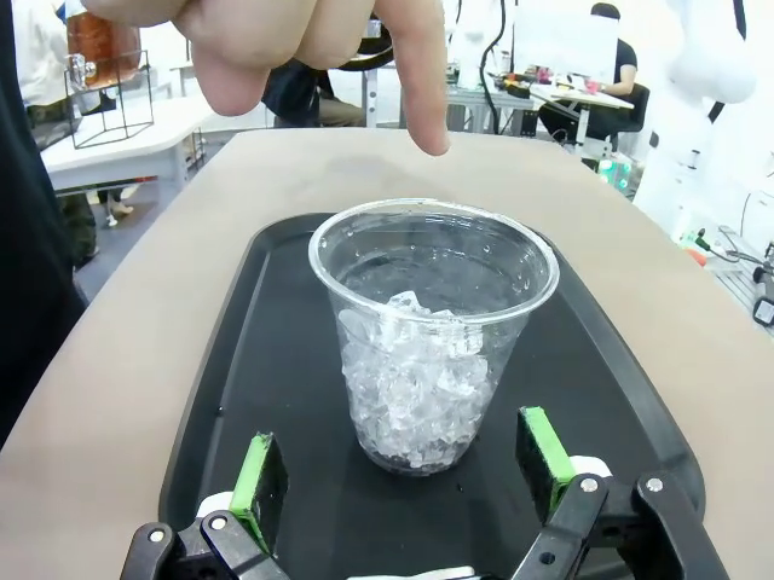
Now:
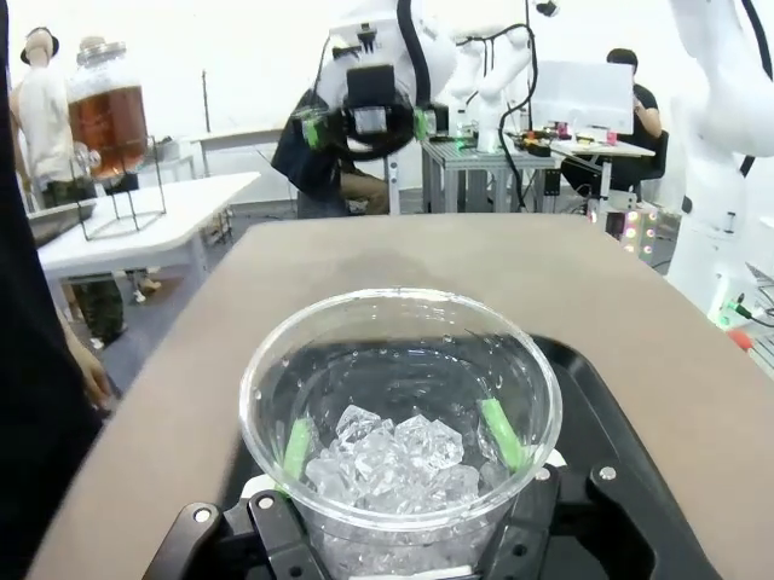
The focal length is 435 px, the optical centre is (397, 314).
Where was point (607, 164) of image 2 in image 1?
[585, 112]
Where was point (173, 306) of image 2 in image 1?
[145, 230]
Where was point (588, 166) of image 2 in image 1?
[566, 111]
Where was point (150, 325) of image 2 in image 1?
[122, 245]
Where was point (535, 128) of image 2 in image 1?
[516, 71]
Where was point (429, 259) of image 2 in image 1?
[411, 162]
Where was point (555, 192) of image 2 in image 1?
[532, 134]
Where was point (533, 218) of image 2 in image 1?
[509, 139]
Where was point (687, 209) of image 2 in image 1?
[654, 144]
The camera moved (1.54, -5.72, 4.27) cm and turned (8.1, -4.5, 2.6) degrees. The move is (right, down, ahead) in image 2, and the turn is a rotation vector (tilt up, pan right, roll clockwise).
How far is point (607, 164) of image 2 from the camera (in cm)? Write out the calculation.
Same point in image 1: (585, 112)
Lens distortion: too large to triangulate
Depth ≈ 216.7 cm
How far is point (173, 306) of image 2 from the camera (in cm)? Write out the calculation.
Same point in image 1: (145, 230)
Lens distortion: too large to triangulate
Depth ≈ 236.6 cm
